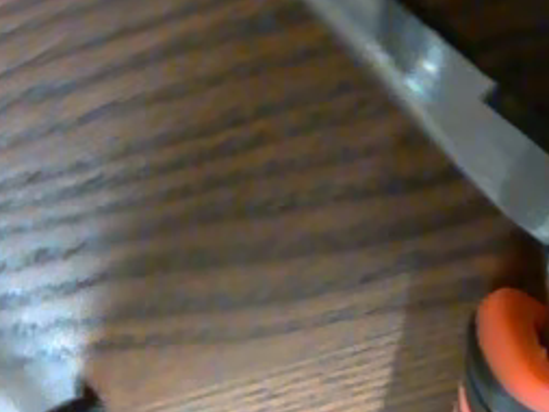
**Question:** What's the depth to pixel 415,207?
(A) 12.2 cm (B) 7.9 cm (C) 29.0 cm (D) 18.8 cm
**Answer:** (B) 7.9 cm

**Question:** How far from the camera would you say pixel 66,304 is?
(A) 2.6 cm (B) 9.5 cm (C) 5.0 cm (D) 17.9 cm
**Answer:** (B) 9.5 cm

**Question:** Is pixel 166,363 out past 19 cm from the camera?
(A) Yes (B) No
**Answer:** (B) No

